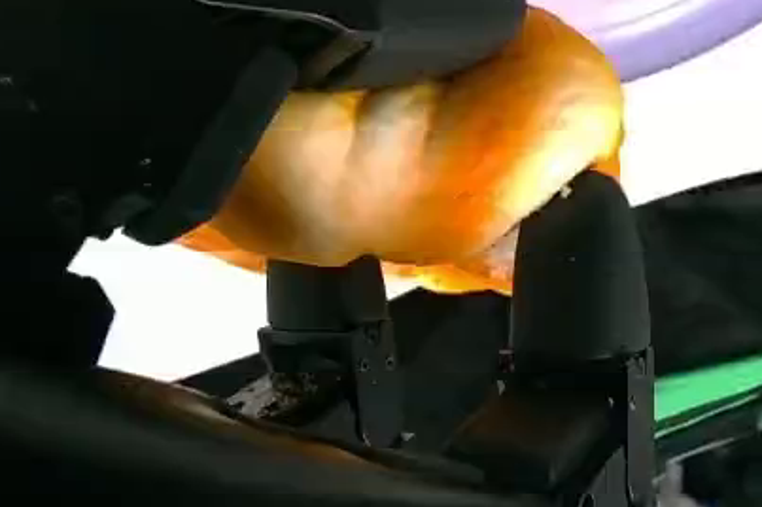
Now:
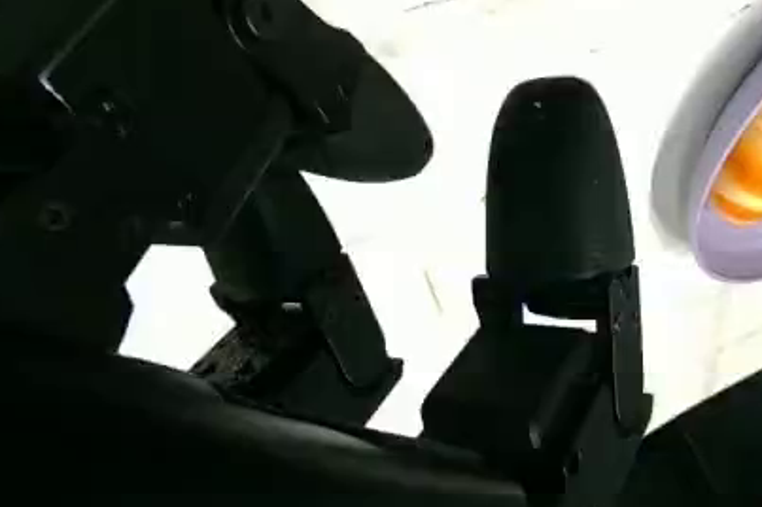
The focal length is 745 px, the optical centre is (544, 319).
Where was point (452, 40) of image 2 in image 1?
out of view
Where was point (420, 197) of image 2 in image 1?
out of view
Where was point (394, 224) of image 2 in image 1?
out of view
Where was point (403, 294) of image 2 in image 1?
out of view
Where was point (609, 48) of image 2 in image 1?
out of view
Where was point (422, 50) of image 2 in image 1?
out of view
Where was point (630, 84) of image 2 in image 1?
out of view
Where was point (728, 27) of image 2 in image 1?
out of view
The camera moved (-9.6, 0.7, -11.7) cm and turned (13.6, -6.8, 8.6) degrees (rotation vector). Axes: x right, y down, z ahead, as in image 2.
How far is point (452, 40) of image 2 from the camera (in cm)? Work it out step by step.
In image 1: out of view, so can't triangulate
Depth ≈ 23.6 cm
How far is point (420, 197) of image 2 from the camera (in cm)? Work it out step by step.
In image 1: out of view, so can't triangulate
Depth ≈ 28.2 cm
